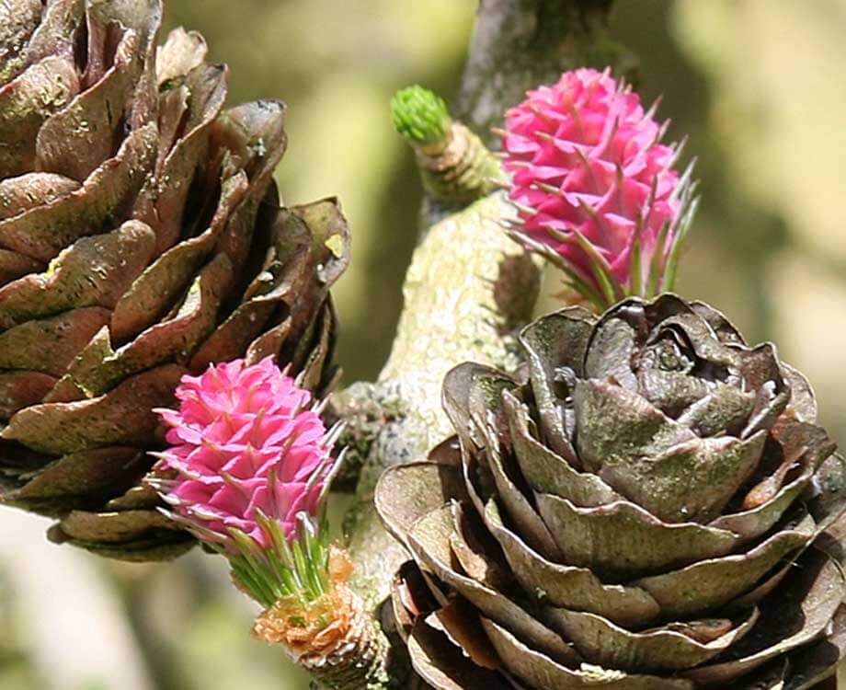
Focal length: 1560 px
- the green needle cluster seen at (283, 562) distance from viewpoint (mm): 73
- the spot at (350, 403) distance from viewpoint (mm): 89
- the magenta female cone seen at (597, 185) distance from viewpoint (mm): 83
- the green needle tuft seen at (420, 116) distance from viewpoint (mm): 94
- the spot at (64, 180) distance from viewpoint (mm): 74
- the spot at (24, 459) distance from viewpoint (mm): 80
